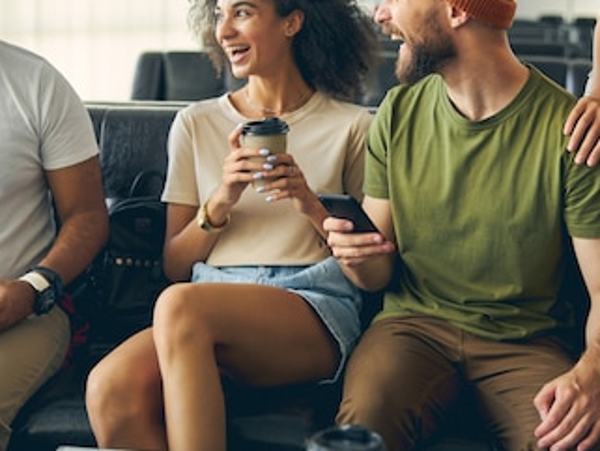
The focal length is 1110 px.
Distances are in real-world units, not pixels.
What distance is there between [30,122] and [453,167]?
0.84m

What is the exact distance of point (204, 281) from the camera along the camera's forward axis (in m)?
2.02

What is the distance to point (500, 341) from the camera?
1880 mm

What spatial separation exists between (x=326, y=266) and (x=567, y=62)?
1397mm

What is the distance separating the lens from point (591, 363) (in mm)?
1672

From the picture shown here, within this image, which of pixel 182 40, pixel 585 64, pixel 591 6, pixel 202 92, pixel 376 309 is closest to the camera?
pixel 376 309

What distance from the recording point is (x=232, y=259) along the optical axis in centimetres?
209

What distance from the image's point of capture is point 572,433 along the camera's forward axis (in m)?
1.62

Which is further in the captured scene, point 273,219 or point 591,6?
point 591,6

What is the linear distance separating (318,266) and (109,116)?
2.53ft

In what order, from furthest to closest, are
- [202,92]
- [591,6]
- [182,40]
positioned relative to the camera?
[591,6] → [182,40] → [202,92]

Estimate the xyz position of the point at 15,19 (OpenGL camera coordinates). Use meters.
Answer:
(-1.47, 1.06, -5.82)

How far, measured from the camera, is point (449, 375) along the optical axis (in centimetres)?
187

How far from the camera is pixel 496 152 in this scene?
1.87 metres

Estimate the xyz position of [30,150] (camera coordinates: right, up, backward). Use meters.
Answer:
(-0.52, 0.15, -2.19)

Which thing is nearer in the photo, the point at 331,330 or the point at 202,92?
the point at 331,330

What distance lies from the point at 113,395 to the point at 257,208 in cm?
49

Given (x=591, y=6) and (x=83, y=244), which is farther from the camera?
(x=591, y=6)

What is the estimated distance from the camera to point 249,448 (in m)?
1.83

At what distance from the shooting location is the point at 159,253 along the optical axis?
2.31m

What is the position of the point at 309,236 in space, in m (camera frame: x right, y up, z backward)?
(0.02, -0.02, -2.07)

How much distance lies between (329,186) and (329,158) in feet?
0.18

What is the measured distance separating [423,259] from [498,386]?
0.26 m
